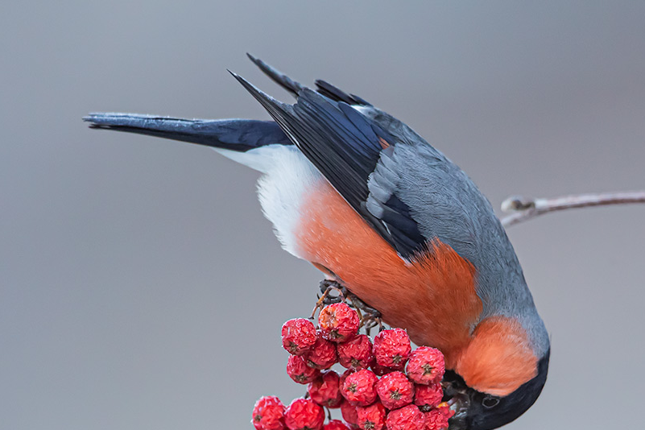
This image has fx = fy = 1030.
what depth is the bird at
In cm, please. Answer in JSON.

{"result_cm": 26.1}

